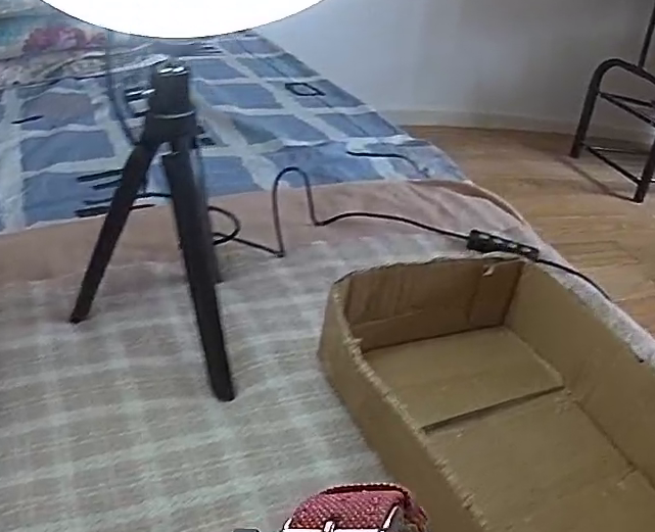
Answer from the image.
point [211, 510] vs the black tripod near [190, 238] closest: point [211, 510]
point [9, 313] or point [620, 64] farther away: point [620, 64]
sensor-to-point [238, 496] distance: 12.4 in
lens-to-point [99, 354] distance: 15.7 in
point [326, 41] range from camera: 68.4 in
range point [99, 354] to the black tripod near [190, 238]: 4.2 in
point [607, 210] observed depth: 64.8 in
